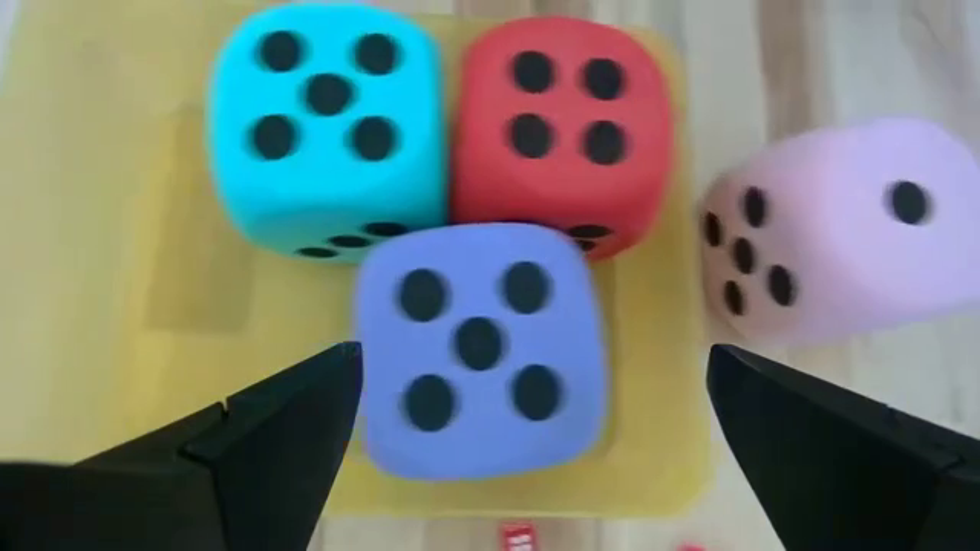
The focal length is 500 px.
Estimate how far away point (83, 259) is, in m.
0.229
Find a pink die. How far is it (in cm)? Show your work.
Location: (842, 216)
Edges: (825, 128), (859, 331)
Size in pixels = sqrt((859 - 825)^2 + (331 - 128)^2) = 206 px
Actual size ≈ 7.6 cm
Distance from the camera = focal length * actual size / size in pixels = 500 * 7.6 / 206 = 18.4 cm
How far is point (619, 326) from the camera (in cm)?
24.2
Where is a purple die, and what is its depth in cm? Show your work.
Location: (478, 322)
Edges: (473, 226), (488, 476)
Size in pixels = sqrt((488 - 473)^2 + (476 - 226)^2) = 250 px
Actual size ≈ 7.8 cm
Distance from the camera = focal length * actual size / size in pixels = 500 * 7.8 / 250 = 15.6 cm
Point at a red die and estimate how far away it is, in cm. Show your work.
Location: (562, 152)
Edges: (456, 122), (672, 149)
Size in pixels = sqrt((672 - 456)^2 + (149 - 122)^2) = 218 px
Actual size ≈ 7.7 cm
Distance from the camera = focal length * actual size / size in pixels = 500 * 7.7 / 218 = 17.7 cm
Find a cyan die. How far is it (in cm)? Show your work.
Location: (325, 97)
Edges: (207, 133), (444, 133)
Size in pixels = 444 - 207 = 237 px
Actual size ≈ 7.8 cm
Distance from the camera = focal length * actual size / size in pixels = 500 * 7.8 / 237 = 16.5 cm
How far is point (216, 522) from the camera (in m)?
0.060
